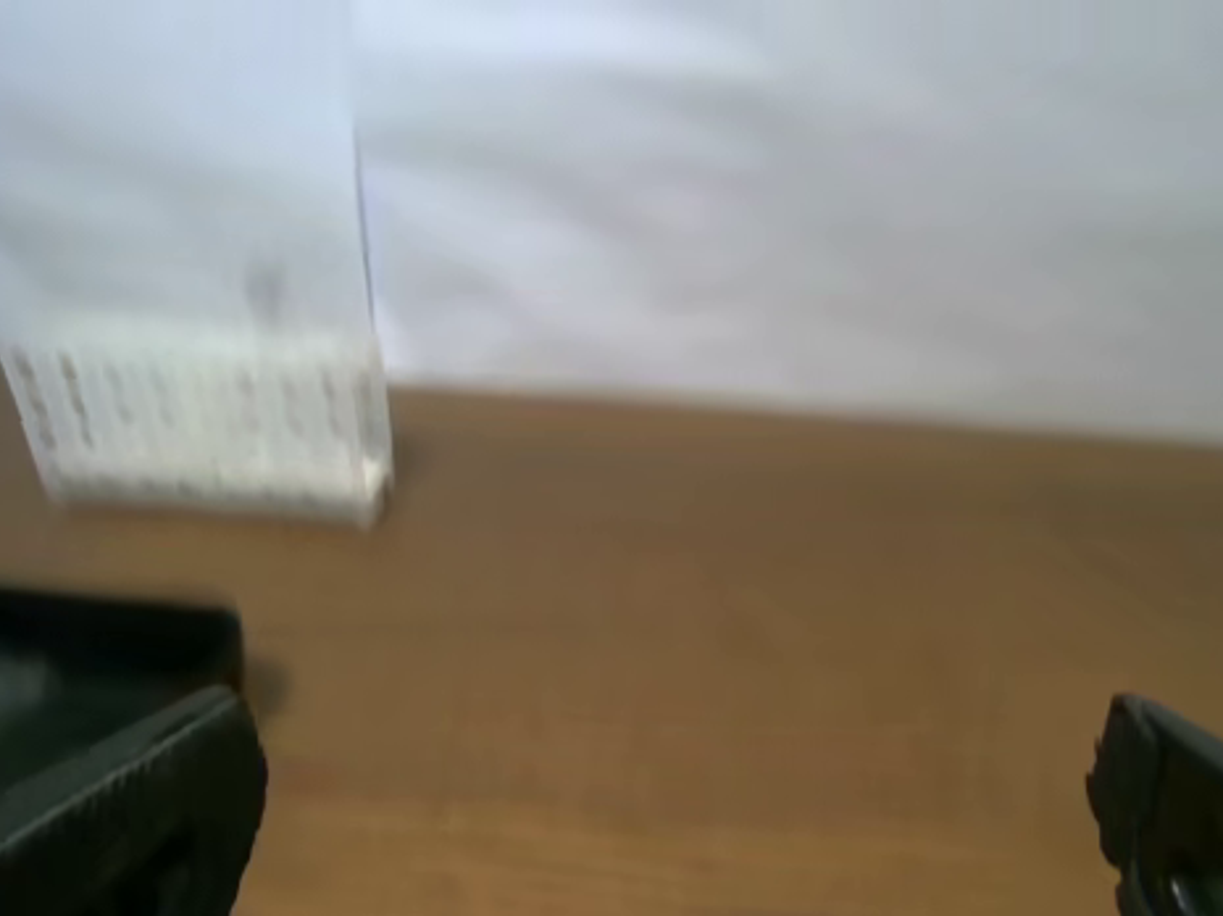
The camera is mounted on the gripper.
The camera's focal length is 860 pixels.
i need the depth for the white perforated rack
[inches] 17.8 inches
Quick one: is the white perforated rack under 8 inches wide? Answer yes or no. yes
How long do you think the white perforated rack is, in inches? 7.5 inches
